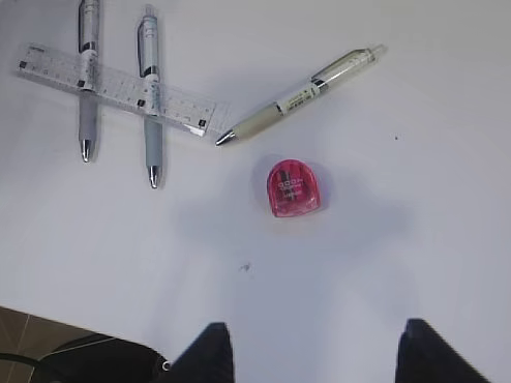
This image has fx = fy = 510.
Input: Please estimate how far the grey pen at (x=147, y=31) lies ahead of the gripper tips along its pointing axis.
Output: Looks like 332 millimetres.
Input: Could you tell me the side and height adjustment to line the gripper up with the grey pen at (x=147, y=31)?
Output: 122 millimetres to the left and 48 millimetres up should do it.
